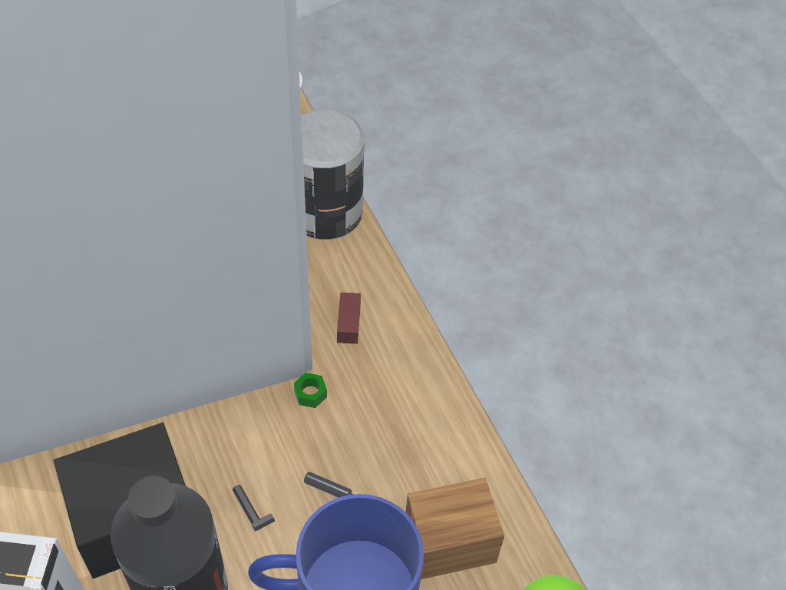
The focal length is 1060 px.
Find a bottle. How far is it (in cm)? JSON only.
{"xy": [167, 538], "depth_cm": 70.3}
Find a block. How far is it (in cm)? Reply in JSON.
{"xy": [456, 526], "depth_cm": 80.9}
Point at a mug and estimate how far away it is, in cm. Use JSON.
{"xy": [350, 549], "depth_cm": 84.6}
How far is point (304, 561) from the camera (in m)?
0.800
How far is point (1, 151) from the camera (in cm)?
63.0
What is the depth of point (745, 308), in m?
1.760
